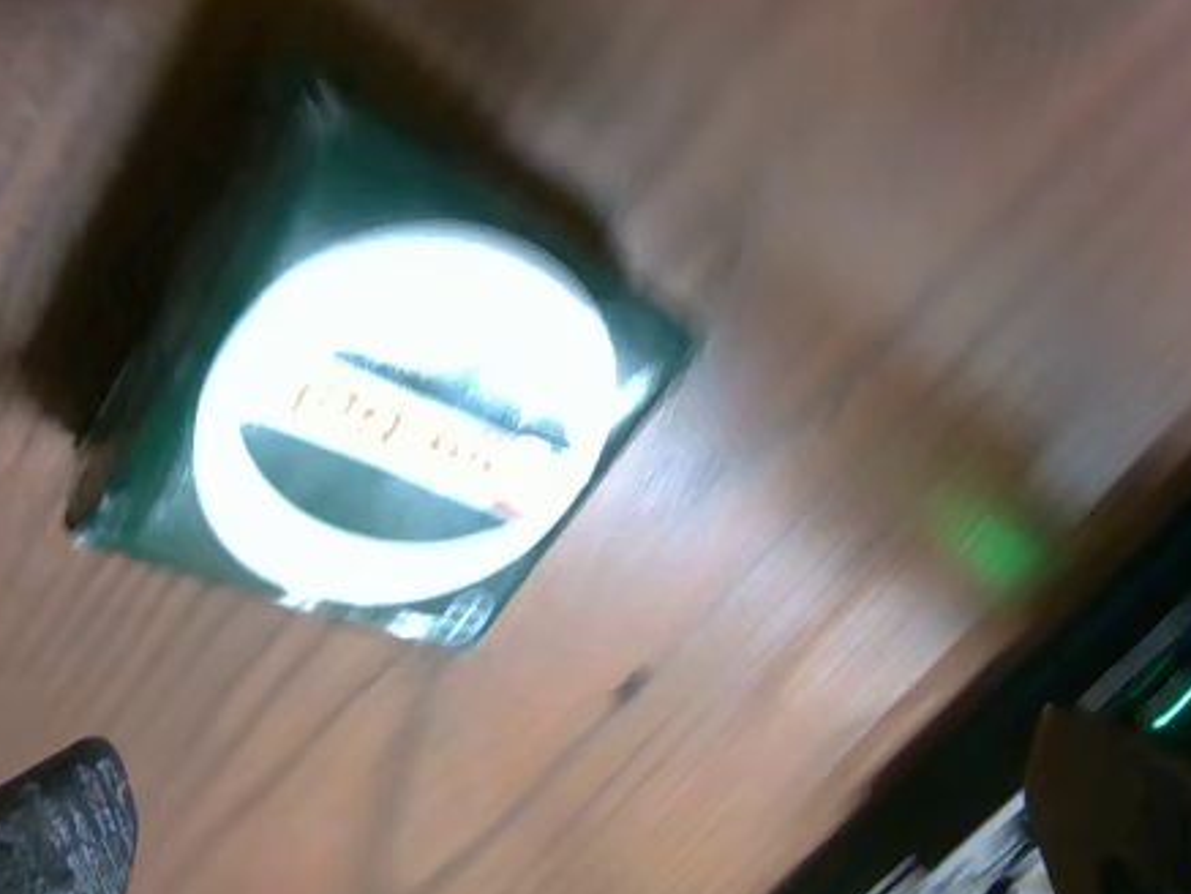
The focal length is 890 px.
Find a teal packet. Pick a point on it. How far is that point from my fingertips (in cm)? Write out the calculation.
Where the fingertips would meet: pixel (557, 803), depth ≈ 9.5 cm
Teal packet: pixel (399, 372), depth ≈ 11.0 cm
Forward = object depth − fingertip depth = 11.0 − 9.5 = 1.5 cm
Right of the fingertips ≈ -2.0 cm
Down from the fingertips ≈ -4.8 cm
Straight-line distance = √(forward² + right² + down²) = √(1.5² + (-2.0)² + (-4.8)²) = 5.4 cm
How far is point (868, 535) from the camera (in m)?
0.21
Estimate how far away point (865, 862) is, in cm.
29.9
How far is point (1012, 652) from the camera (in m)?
0.27
